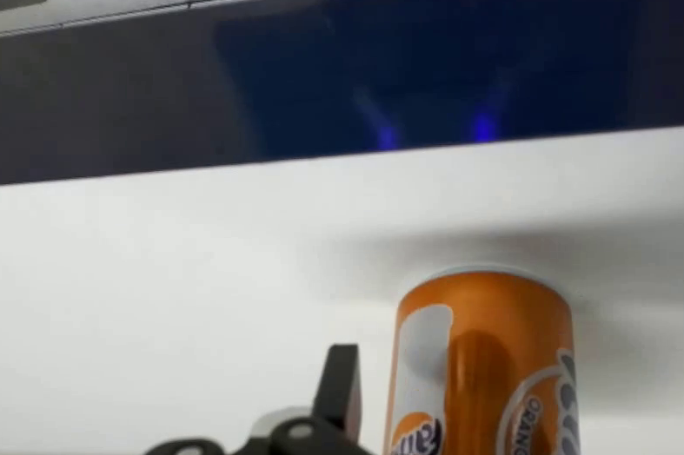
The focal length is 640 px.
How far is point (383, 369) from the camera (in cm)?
25.8
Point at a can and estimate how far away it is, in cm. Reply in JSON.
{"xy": [480, 370], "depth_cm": 17.1}
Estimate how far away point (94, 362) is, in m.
0.279
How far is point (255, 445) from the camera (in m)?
0.120
